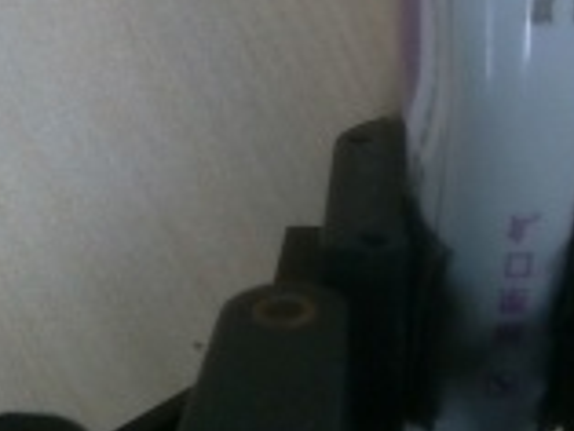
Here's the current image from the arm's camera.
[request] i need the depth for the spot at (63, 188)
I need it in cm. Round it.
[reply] 12 cm
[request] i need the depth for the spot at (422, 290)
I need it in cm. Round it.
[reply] 8 cm
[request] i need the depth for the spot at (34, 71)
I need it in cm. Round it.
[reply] 11 cm
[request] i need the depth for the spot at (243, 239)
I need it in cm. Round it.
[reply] 12 cm
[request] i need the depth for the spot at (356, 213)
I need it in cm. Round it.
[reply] 8 cm
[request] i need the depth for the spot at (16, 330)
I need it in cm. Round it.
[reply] 13 cm
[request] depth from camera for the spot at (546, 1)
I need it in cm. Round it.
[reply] 6 cm
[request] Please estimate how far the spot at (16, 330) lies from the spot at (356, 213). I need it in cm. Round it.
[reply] 7 cm
